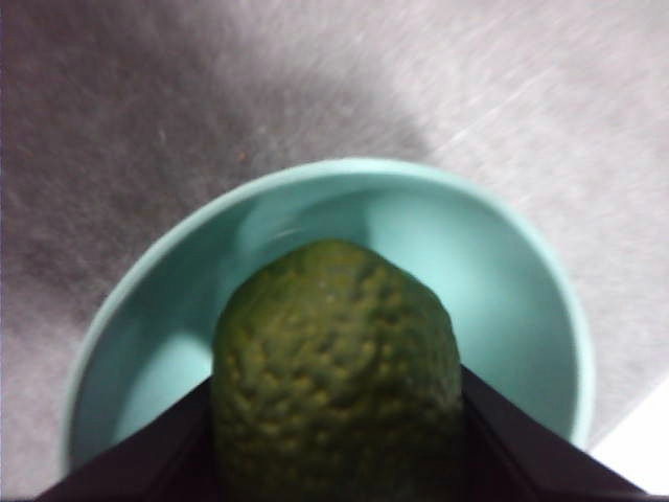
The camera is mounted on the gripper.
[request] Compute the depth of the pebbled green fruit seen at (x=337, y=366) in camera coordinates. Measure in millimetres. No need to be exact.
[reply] around 72 millimetres
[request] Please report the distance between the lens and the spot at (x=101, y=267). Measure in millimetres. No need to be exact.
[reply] around 138 millimetres
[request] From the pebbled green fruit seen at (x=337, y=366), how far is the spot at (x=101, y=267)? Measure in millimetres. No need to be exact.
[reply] around 97 millimetres
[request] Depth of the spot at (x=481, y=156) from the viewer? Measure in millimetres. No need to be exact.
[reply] around 165 millimetres
